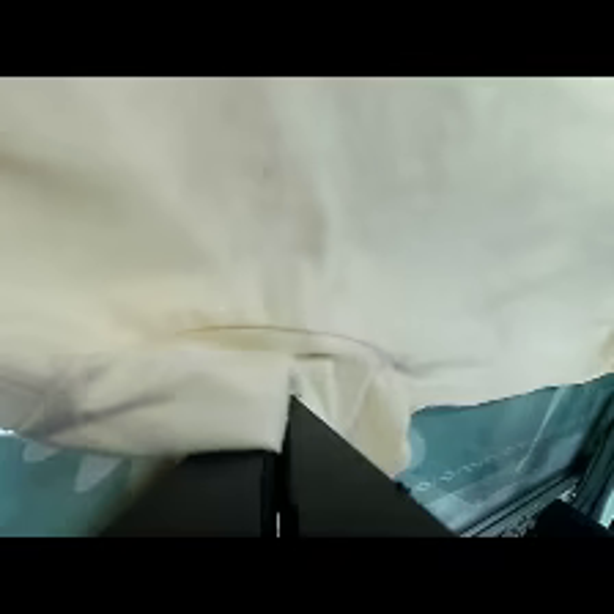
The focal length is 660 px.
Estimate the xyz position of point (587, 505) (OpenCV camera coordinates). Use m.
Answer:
(0.305, 0.191, 0.666)

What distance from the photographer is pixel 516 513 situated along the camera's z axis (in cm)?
56.4

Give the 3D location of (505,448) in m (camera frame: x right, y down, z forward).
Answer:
(0.154, 0.092, 0.463)

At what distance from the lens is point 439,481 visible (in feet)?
1.298

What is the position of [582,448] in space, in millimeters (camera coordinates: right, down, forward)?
(294, 130, 653)

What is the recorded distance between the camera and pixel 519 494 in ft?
1.822

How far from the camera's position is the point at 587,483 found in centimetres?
67.5

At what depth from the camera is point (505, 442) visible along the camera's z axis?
1.496 ft

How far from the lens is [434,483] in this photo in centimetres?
39.0

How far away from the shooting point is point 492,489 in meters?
0.483

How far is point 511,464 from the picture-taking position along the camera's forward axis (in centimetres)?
49.2

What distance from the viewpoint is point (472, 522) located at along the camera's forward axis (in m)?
0.487
